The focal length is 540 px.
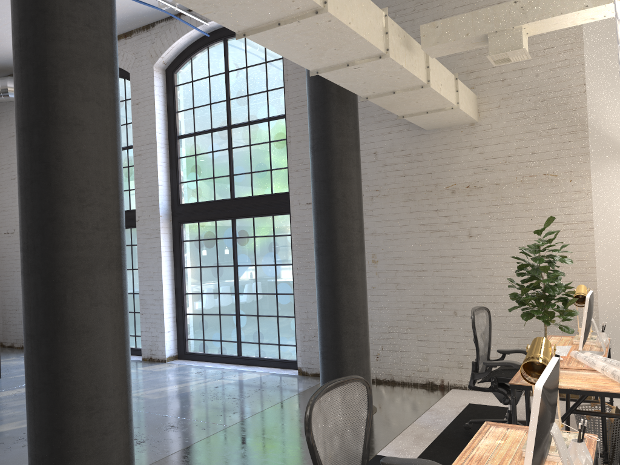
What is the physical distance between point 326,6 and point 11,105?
32.2ft

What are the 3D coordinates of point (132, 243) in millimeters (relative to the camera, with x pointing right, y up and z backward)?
(-3079, -40, -9333)

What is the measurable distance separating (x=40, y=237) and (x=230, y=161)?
5622mm

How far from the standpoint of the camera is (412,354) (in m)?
6.40

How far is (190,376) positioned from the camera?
24.3ft

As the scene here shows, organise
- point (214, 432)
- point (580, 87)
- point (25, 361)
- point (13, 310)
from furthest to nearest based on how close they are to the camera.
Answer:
point (13, 310), point (580, 87), point (214, 432), point (25, 361)

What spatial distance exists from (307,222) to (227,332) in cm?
235

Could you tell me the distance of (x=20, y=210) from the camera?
2.76 meters

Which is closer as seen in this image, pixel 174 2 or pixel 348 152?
pixel 348 152

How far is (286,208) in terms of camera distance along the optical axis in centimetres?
762

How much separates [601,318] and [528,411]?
6.70 feet

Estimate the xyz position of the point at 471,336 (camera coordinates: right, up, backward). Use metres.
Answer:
(1.82, -1.08, -6.04)

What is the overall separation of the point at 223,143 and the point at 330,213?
3.53 m

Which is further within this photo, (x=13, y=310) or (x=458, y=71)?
(x=13, y=310)

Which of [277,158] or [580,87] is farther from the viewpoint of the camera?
[277,158]

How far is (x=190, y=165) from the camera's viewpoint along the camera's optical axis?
8.63 m

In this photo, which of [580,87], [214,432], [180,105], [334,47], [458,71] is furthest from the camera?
[180,105]

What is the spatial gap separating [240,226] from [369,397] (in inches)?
228

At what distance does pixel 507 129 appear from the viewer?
5821mm

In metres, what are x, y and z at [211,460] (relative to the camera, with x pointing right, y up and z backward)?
(-0.81, -1.79, -4.37)

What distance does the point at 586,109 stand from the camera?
17.8 ft

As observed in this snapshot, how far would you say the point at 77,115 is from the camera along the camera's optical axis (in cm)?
272

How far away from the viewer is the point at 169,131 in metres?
8.77
